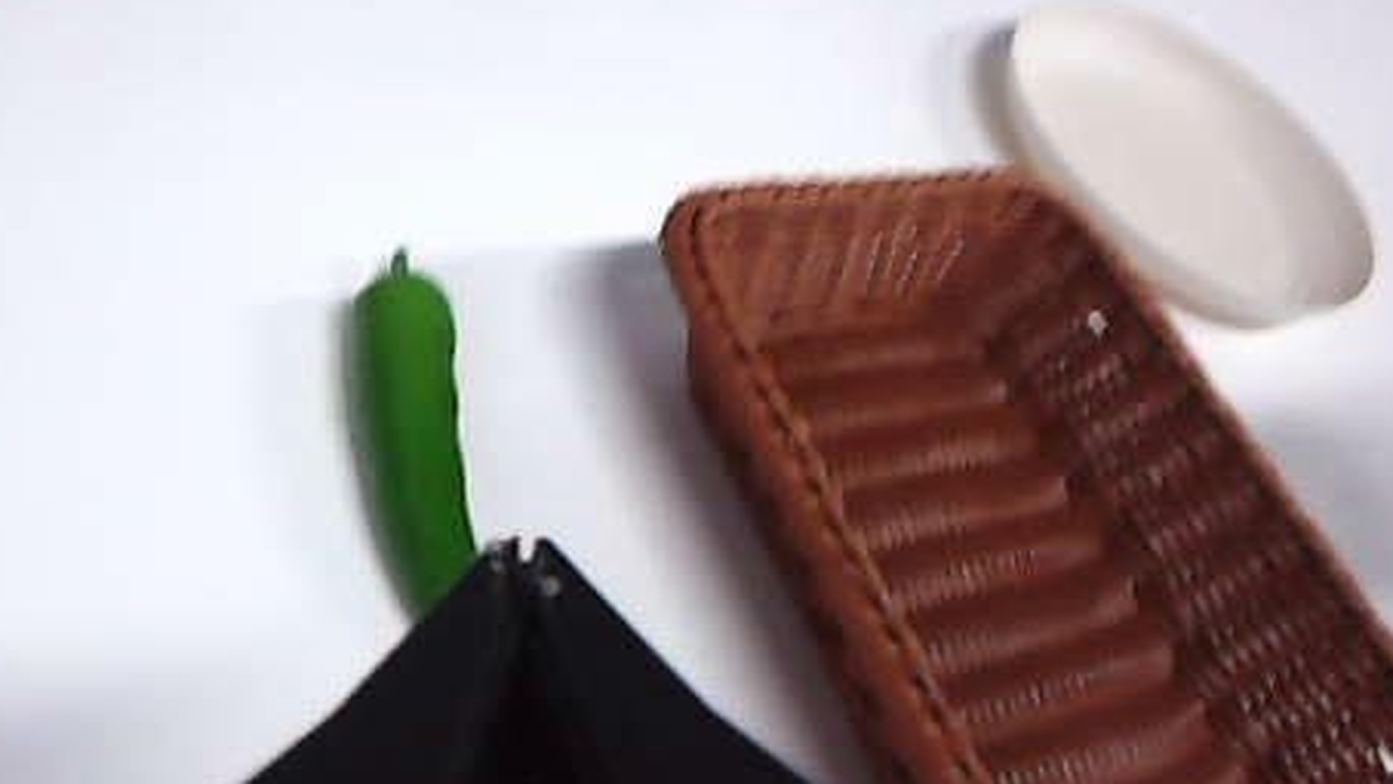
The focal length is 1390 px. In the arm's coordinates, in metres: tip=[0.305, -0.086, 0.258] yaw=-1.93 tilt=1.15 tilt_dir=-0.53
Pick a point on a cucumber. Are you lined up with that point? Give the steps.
Cucumber: pixel (413, 431)
Where the gripper would land if lowered straight down: below the image
Offset right in the image: about 0.040 m
Offset up in the image: about 0.177 m
Image right, in the arm's axes = (cos(yaw), sin(yaw)) = (cos(-1.93), sin(-1.93)) = (-0.352, -0.936)
Image up, in the arm's axes = (-sin(yaw), cos(yaw)) = (0.936, -0.352)
Move = offset right * image right + offset up * image up = 0.040 * (-0.352, -0.936) + 0.177 * (0.936, -0.352) = (0.152, -0.100) m
Goal = tip + move = (0.305, -0.086) + (0.152, -0.100) = (0.457, -0.186) m
Distance to move = sqrt(0.152^2 + (-0.100)^2) = 0.182 m
Lined up (within 0.02 m)? 0.182 >= 0.02, so no
